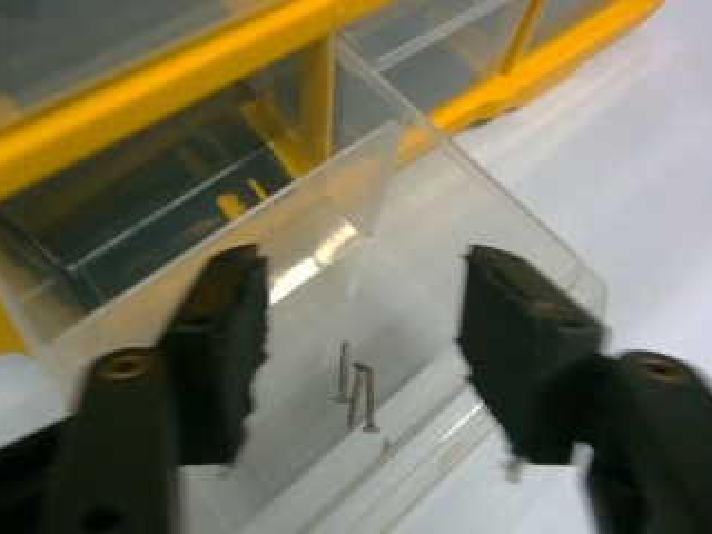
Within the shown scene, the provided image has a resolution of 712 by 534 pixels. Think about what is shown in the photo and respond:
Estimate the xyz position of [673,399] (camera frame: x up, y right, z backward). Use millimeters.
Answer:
(-17, 41, -66)

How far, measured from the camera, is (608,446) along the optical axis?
0.071 metres

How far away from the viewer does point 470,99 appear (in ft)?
0.826

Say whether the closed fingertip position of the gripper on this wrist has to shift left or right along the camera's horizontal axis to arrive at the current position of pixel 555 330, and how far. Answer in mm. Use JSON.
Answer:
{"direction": "right", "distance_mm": 28}

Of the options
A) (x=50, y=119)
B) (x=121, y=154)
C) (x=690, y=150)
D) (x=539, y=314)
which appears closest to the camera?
(x=539, y=314)

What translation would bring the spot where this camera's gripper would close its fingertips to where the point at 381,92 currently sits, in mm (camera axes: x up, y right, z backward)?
(59, 6, -32)

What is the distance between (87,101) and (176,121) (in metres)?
0.115

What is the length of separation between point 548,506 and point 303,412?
102 mm

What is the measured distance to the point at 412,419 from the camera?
201mm

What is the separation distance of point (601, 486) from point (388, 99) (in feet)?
0.369

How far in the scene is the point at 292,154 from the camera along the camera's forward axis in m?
0.223

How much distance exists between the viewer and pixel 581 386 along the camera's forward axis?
3.06 inches

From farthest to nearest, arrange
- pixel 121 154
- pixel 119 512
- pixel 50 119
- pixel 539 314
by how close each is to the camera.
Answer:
pixel 121 154 → pixel 50 119 → pixel 539 314 → pixel 119 512

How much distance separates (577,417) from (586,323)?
0.051ft

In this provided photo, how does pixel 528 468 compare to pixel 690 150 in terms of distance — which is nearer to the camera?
pixel 528 468

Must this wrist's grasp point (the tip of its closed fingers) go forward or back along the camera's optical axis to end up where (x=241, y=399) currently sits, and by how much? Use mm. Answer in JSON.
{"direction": "back", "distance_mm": 29}

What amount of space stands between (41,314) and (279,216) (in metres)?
0.070

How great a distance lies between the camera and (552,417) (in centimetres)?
7.9

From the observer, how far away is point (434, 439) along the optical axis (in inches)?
7.84

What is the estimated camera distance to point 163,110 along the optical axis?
0.407ft

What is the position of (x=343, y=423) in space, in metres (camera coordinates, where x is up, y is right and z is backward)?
(-0.064, -0.005, -0.197)

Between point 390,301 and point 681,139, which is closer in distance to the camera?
point 390,301

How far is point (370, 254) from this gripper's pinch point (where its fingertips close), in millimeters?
119

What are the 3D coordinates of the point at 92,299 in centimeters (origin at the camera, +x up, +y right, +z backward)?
(-1.3, -10.7, -18.6)

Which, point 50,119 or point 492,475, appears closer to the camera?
point 50,119

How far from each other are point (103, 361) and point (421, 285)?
0.172 meters

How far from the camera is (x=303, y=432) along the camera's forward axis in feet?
0.634
